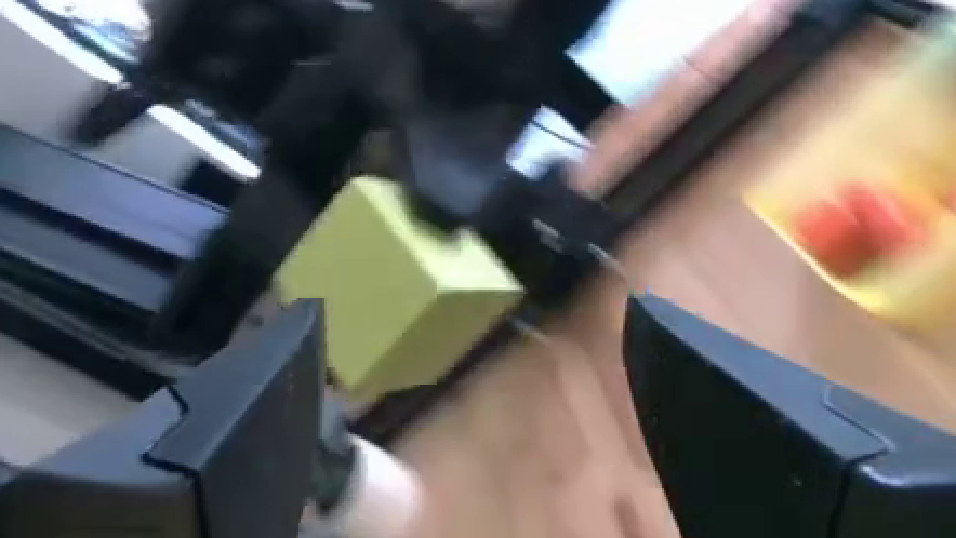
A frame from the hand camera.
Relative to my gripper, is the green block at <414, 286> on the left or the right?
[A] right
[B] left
[B]
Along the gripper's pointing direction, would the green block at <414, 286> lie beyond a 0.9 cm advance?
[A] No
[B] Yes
[B]
